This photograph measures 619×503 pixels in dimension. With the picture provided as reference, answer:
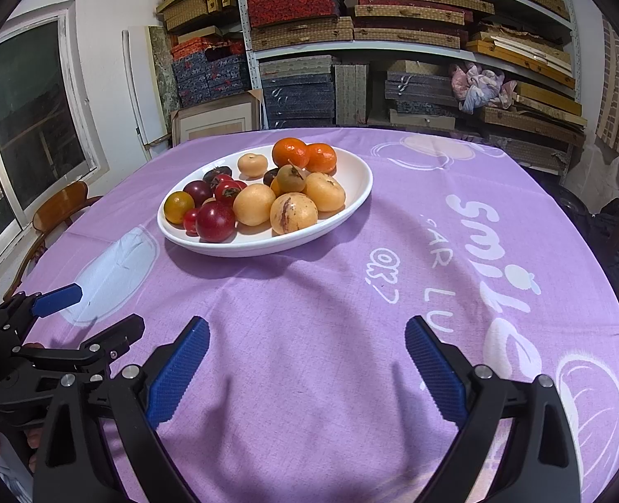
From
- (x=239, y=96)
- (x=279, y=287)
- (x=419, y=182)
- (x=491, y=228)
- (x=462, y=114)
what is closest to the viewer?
(x=279, y=287)

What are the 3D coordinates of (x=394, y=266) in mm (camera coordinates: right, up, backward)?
(74, -13, -211)

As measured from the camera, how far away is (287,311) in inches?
7.33

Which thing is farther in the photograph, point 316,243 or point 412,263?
point 316,243

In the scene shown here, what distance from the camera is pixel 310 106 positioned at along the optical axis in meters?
1.218

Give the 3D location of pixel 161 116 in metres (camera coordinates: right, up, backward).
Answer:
(-0.968, 0.886, -1.270)

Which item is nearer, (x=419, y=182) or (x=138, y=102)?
(x=419, y=182)

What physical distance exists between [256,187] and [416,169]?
256 mm

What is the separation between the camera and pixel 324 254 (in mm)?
224

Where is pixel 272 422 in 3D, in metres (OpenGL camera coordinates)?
(-0.021, -0.101, -0.123)

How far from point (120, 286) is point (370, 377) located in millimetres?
265

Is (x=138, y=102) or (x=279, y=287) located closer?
(x=279, y=287)

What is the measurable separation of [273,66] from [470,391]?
59.36 inches

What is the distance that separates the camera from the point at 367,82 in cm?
108.6

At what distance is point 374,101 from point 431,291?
1361 millimetres

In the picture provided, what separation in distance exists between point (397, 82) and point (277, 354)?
1331 mm

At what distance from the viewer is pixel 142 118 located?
1.141 metres

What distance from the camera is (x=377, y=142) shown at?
1.538ft

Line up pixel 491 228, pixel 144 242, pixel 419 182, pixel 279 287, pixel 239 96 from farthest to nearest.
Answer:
pixel 239 96, pixel 419 182, pixel 144 242, pixel 491 228, pixel 279 287

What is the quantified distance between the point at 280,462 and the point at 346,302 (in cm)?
12.0

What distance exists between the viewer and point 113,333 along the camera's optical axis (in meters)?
0.113

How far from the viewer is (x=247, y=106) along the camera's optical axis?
46.71 inches

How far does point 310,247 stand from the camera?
231 mm
